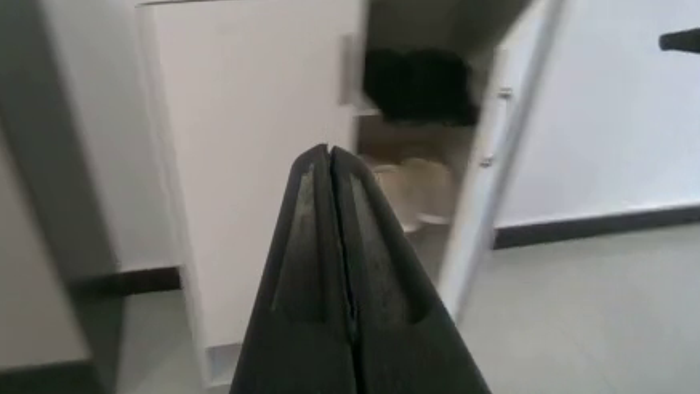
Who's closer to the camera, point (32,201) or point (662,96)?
point (32,201)
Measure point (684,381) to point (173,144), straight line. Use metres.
1.105
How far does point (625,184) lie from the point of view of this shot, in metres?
1.357
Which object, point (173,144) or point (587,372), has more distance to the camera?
point (587,372)
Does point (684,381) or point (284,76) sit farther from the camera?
point (684,381)
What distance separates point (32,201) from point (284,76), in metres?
0.368
